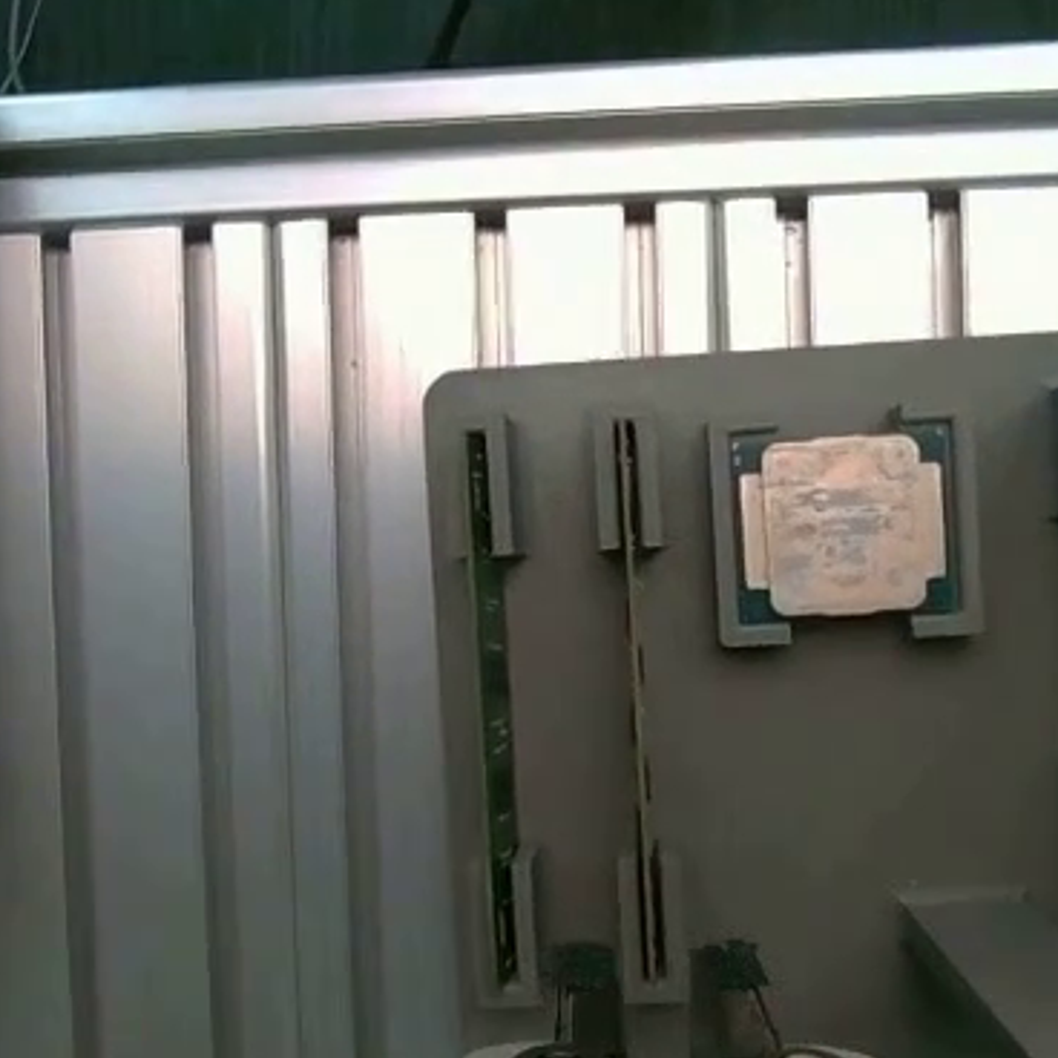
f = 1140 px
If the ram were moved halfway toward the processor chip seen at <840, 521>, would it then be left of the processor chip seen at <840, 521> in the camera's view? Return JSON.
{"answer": "yes"}
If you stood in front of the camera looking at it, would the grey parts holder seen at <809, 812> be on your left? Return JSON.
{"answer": "yes"}
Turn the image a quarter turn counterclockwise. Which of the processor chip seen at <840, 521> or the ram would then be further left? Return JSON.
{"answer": "the processor chip"}
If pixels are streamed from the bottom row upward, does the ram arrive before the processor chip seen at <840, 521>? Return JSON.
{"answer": "yes"}
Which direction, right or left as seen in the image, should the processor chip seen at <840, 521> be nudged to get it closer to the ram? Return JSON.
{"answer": "left"}
